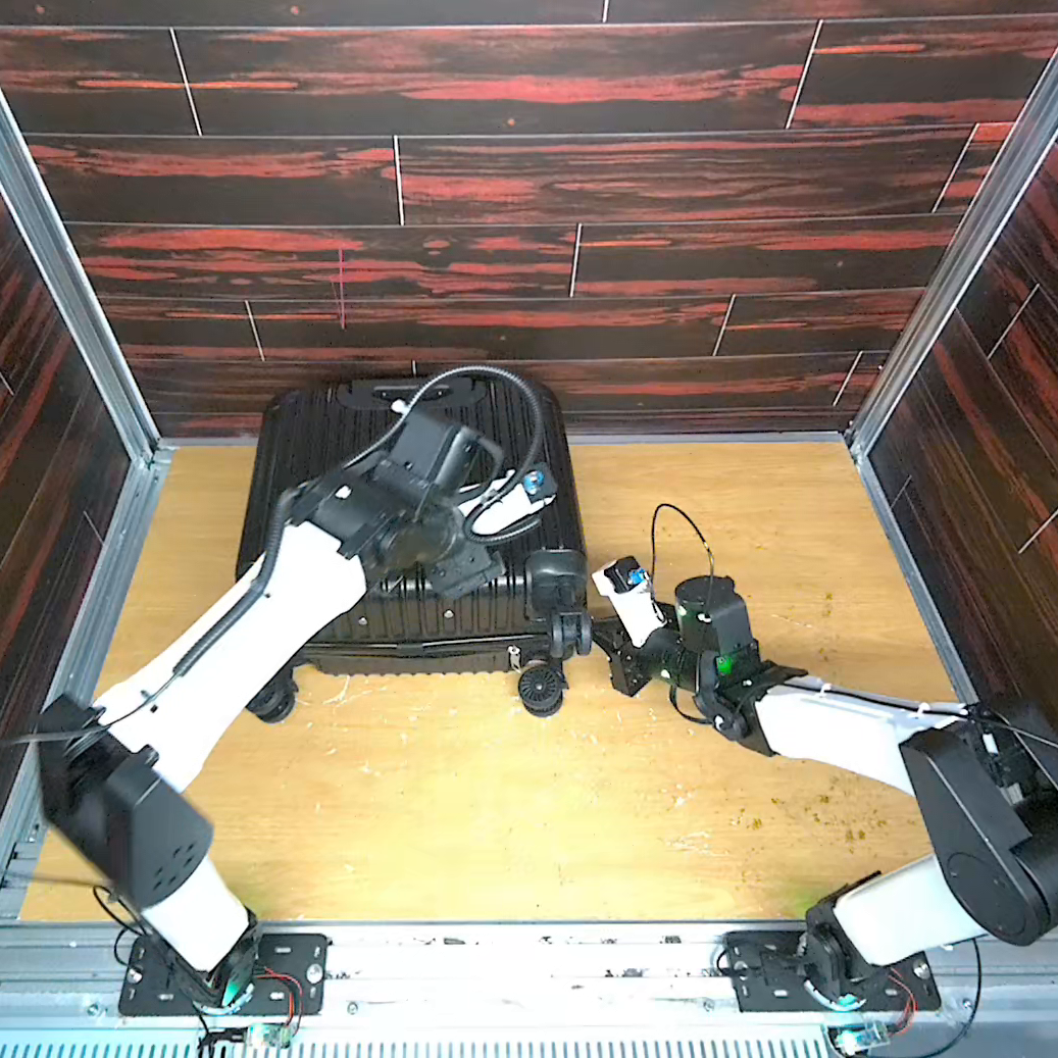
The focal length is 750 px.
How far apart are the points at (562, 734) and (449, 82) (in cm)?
76.1
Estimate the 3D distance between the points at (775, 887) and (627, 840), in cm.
16.3
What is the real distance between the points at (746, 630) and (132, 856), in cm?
55.2
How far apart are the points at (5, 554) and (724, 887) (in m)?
0.92
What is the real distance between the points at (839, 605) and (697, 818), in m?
0.37
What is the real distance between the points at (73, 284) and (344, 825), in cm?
78.7
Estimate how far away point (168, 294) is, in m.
1.04
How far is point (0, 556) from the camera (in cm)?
90.0
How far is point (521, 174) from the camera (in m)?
0.91
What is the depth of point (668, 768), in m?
0.88
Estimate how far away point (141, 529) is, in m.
1.15
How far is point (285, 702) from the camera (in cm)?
91.0
